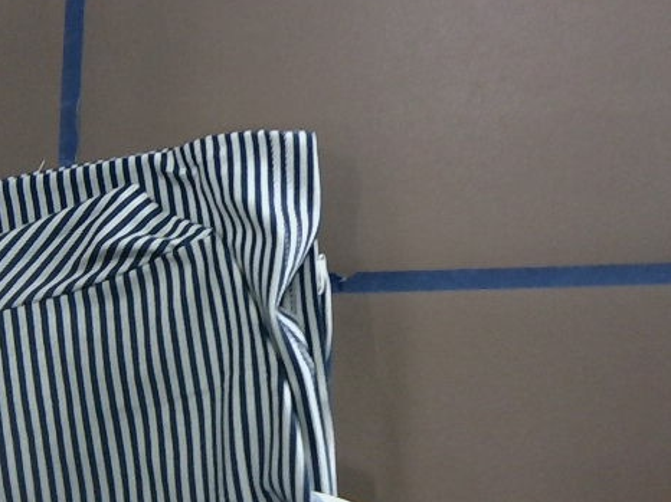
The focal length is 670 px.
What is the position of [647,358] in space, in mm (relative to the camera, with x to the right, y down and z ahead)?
(140, 48, 307)

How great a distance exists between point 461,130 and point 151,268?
6.34 inches

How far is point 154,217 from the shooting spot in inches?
11.95

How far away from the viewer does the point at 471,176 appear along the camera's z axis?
0.320 m

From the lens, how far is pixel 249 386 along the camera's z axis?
0.290 metres

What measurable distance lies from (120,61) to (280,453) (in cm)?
20.5

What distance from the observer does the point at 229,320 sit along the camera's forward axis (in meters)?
0.294

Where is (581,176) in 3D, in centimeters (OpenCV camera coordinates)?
(11.8, -3.6, 32.1)

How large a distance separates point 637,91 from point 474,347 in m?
0.151

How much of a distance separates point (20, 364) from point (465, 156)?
8.85 inches

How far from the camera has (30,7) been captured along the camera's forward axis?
0.333 meters

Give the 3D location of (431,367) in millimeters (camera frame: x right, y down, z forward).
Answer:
(43, 52, 305)

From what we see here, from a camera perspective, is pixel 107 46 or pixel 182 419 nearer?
pixel 182 419

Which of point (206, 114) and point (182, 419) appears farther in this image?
point (206, 114)

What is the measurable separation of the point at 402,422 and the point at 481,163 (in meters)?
0.127

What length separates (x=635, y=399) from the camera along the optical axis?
304 millimetres

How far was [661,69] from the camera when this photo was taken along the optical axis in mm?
331

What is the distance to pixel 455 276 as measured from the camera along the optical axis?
31.2cm

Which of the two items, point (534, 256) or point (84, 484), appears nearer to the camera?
point (84, 484)

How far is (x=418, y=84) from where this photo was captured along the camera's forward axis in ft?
1.078

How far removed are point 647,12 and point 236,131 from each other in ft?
0.711
